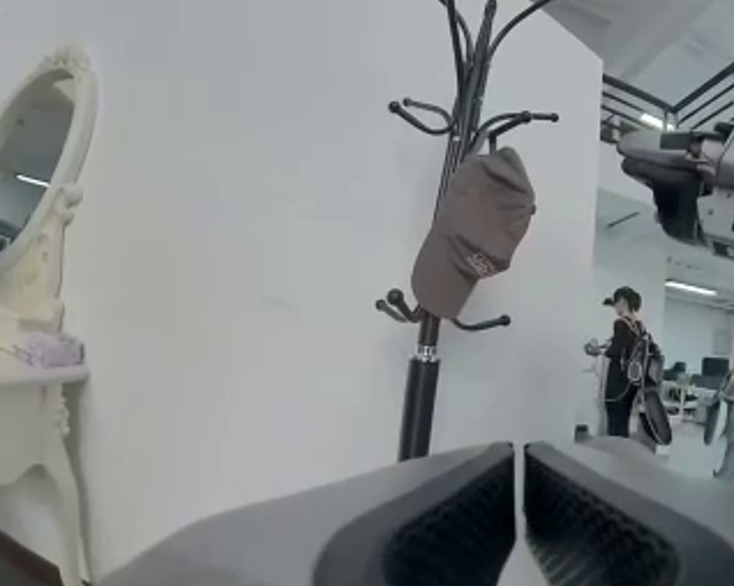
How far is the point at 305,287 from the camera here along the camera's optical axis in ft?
2.81

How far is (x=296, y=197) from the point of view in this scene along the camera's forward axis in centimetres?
87.7

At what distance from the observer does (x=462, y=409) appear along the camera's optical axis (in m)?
0.77

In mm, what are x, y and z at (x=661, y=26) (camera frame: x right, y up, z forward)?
(3496, 3573, 2632)

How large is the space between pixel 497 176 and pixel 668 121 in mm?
3811

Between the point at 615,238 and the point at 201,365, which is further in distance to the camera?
the point at 615,238

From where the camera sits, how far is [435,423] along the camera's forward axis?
2.537 ft

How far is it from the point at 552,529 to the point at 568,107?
1.14 meters

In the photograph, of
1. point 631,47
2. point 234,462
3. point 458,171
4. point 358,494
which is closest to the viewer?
point 358,494

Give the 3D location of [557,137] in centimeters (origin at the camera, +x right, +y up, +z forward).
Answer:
(52.2, 45.8, 83.5)

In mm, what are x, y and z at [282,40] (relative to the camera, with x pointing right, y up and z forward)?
(-297, 718, 928)

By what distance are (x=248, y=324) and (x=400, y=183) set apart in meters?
0.49

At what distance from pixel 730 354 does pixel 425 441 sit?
7196 millimetres

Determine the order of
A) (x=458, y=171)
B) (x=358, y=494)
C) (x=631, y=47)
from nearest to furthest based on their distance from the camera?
(x=358, y=494), (x=458, y=171), (x=631, y=47)

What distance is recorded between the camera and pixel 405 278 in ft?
2.78

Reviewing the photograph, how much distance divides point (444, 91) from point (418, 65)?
11.4 cm

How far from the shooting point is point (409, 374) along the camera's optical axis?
555 mm

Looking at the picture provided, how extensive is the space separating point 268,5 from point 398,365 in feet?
3.73

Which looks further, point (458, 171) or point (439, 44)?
point (439, 44)

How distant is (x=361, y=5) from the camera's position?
92.2 centimetres

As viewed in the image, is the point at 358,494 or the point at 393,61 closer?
the point at 358,494

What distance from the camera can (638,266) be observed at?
3396mm

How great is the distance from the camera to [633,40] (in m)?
3.18
